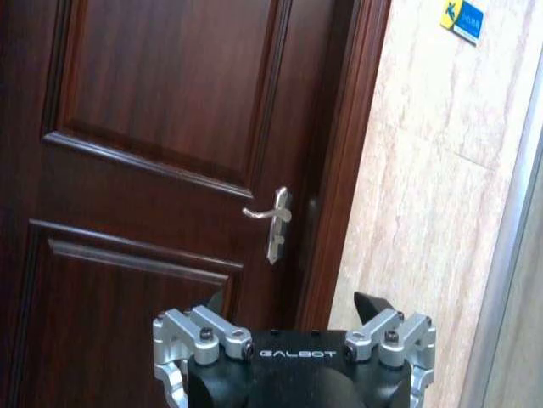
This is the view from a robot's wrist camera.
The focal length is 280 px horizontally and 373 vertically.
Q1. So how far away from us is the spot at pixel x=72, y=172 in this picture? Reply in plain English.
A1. Along the camera's viewing axis, the spot at pixel x=72, y=172 is 56.9 cm out.

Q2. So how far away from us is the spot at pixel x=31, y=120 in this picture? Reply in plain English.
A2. Along the camera's viewing axis, the spot at pixel x=31, y=120 is 54.3 cm out.

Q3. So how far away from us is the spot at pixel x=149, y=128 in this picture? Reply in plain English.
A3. Along the camera's viewing axis, the spot at pixel x=149, y=128 is 60.4 cm out.

